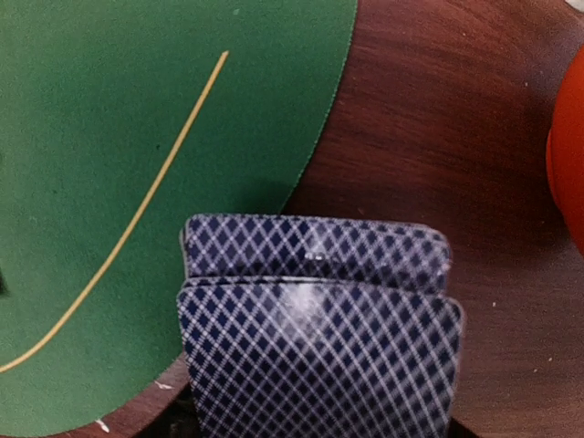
point (557,120) observed depth - 8.2 cm.
less depth (point (335,400) vs point (247,131)) - Point (335,400).
point (487,218) range from camera - 10.1 cm.
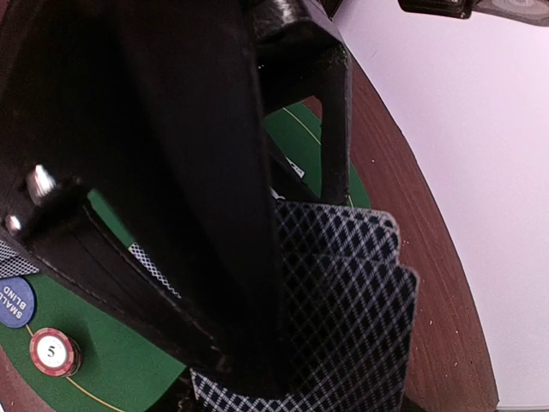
point (405,219) observed depth - 44.4 cm.
less depth (point (491,141) vs point (51,349)) - Point (51,349).
point (160,371) range from camera - 21.9 cm.
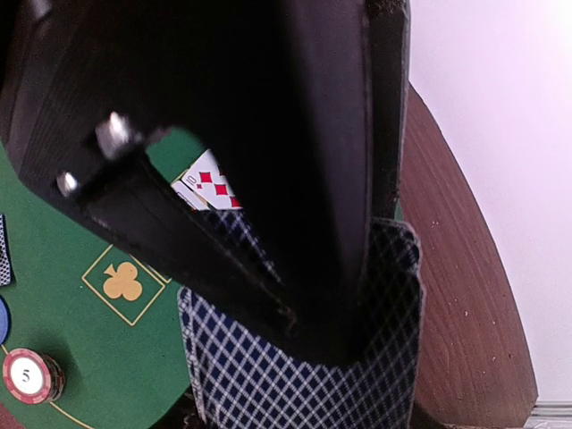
point (157,407) observed depth - 18.6 cm.
less depth (point (546,304) vs point (387,85)) - Point (387,85).
point (233,206) range from camera - 26.5 cm.
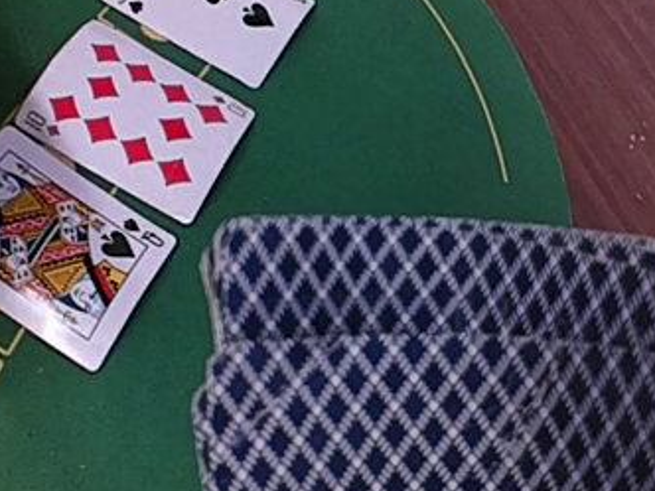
point (395,87) observed depth - 31.0 cm.
less depth (point (275,87) vs point (535,40)) - Point (275,87).
point (435,123) range from camera - 31.1 cm.
